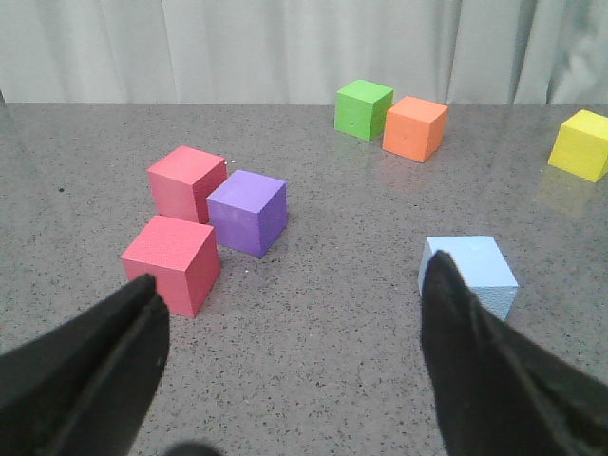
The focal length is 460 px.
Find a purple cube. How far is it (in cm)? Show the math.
Position in the image: (248, 206)
Opposite edges: (234, 248), (259, 175)
Size in pixels = sqrt((259 - 234)^2 + (248 - 175)^2) = 77 px
True size: about 8.2 cm
Distance from the camera = focal length * true size / size in pixels = 460 * 8.2 / 77 = 49.0 cm
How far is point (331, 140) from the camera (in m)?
0.683
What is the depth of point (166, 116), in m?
0.745
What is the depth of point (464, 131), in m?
0.698
